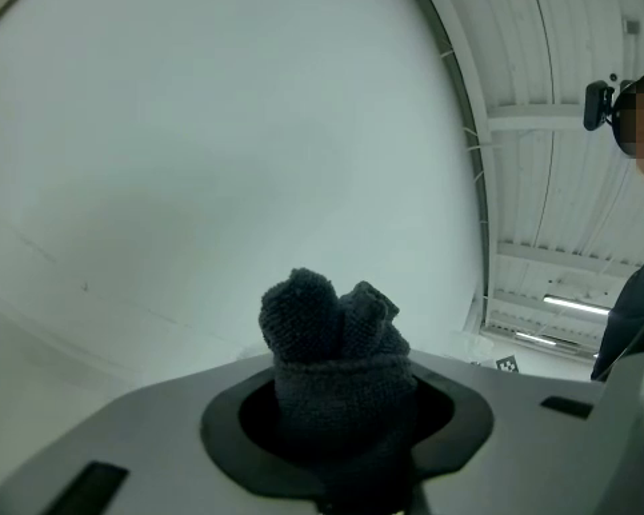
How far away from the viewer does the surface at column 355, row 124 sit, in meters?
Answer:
0.523 m
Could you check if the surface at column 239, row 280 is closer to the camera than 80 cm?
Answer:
yes
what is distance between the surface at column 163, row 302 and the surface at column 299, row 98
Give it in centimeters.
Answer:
51.4 cm
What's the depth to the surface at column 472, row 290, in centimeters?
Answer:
217.5 cm
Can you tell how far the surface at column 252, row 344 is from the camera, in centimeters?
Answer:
43.8 cm
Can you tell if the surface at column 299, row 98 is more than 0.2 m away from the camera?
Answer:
yes
